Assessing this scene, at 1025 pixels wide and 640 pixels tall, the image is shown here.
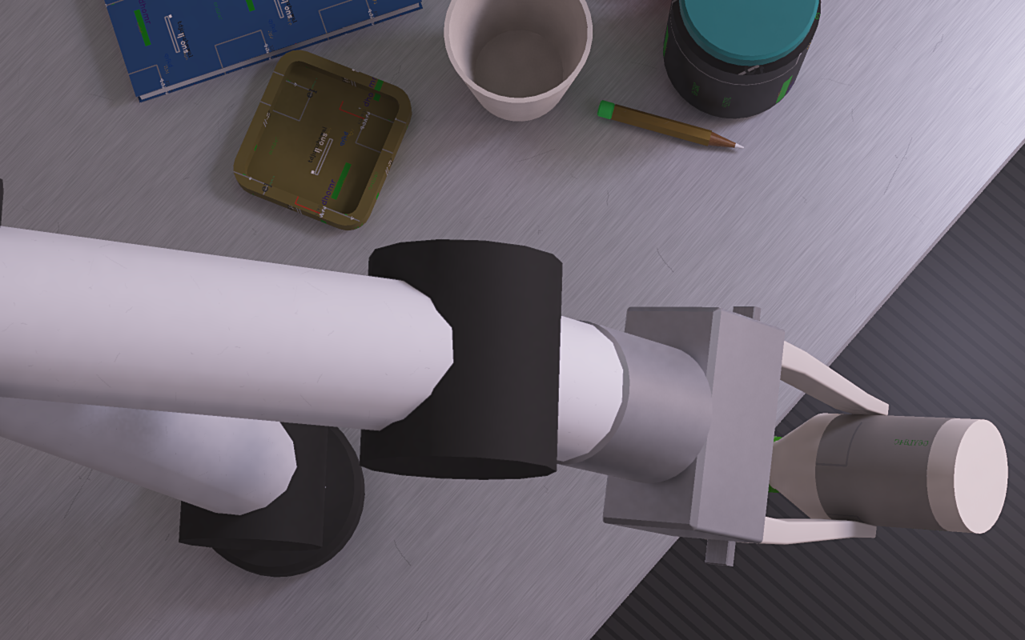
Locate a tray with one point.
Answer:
(323,140)

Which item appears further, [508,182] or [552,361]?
[508,182]

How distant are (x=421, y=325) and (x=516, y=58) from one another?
22.64 inches

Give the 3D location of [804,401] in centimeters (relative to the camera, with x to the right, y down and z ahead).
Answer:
(26.6, 7.4, 201.0)

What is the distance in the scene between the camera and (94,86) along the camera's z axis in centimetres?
140.1

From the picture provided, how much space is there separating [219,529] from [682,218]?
0.38 metres

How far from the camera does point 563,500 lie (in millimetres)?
1351

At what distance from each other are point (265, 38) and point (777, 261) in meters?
0.35

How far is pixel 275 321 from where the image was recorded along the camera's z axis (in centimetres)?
81.2

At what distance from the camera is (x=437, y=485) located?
1353 mm

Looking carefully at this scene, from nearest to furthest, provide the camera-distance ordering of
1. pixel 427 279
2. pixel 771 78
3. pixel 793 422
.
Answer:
pixel 427 279
pixel 771 78
pixel 793 422

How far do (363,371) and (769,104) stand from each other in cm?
60.5

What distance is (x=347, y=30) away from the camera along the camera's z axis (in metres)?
1.41

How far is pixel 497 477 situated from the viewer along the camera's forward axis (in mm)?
913

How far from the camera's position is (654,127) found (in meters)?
1.39

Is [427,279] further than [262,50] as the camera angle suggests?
No

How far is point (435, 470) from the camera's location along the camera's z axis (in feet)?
2.94

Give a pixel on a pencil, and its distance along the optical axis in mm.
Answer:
(663,125), 1384 mm

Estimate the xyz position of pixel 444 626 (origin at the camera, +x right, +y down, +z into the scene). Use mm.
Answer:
(-41, 186, 1337)
